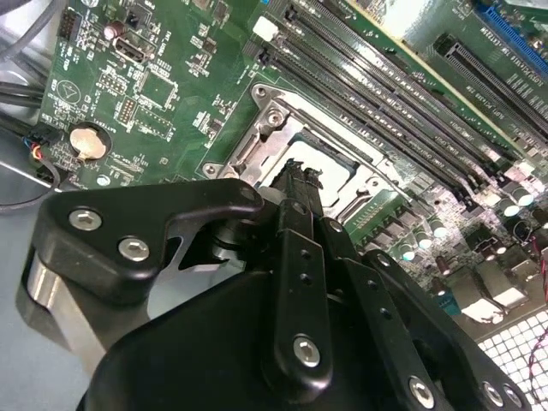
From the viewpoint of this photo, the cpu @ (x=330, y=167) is 188 mm away.
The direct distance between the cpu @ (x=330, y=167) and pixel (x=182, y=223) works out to 117 mm.
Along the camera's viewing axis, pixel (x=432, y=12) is 148 mm out.
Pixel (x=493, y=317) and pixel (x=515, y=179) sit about 103 mm from each other.
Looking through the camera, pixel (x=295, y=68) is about 162 mm away.
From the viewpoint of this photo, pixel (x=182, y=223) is 88 mm away.
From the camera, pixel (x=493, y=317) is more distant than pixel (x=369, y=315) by 144 mm.
